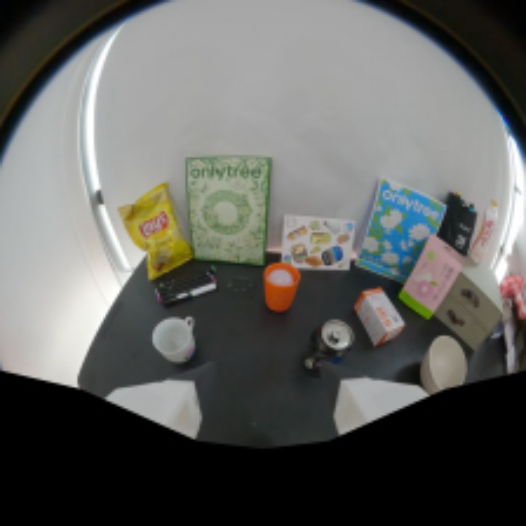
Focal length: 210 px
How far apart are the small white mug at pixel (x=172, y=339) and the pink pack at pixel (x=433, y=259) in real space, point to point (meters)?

0.639 m

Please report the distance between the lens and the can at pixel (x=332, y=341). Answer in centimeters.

28.2 cm

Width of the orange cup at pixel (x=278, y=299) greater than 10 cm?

no

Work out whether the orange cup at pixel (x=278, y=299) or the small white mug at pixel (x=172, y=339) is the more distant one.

the orange cup

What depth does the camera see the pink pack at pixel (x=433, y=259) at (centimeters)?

39.3 cm

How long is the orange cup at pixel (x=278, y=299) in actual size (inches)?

4.0 in

